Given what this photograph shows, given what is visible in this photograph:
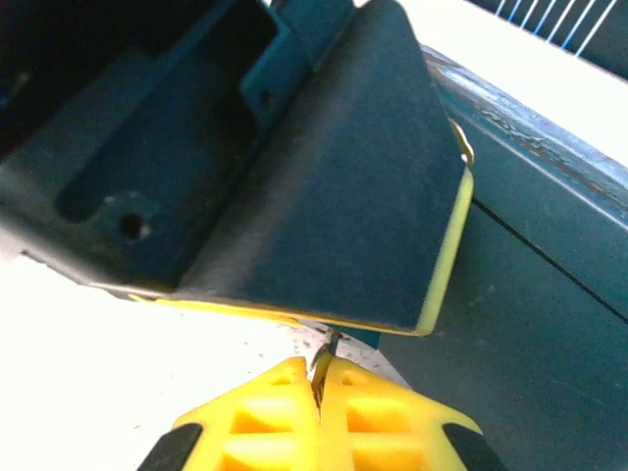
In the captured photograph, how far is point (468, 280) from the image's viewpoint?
0.351 ft

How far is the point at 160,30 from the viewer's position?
0.042 metres

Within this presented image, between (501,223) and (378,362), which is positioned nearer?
(501,223)

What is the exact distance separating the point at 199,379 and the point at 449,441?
0.123m

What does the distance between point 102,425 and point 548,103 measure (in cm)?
40.2

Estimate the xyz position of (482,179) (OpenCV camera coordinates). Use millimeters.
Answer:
(41, -15, 94)

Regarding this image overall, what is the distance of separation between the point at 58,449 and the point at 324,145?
0.154m

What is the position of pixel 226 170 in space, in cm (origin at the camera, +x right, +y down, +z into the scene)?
(-1.1, -0.9, 4.8)

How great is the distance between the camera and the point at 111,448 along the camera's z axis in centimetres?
13.8

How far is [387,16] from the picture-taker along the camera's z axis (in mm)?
63

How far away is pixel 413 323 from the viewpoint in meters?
0.061

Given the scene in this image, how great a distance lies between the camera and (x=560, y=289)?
8.9 cm

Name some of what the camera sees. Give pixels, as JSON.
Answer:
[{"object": "key", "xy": [330, 343]}]

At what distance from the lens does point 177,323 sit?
171 millimetres

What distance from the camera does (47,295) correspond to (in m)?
0.170

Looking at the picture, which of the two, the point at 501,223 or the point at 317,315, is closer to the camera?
the point at 317,315

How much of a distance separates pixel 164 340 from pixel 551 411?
0.143 metres
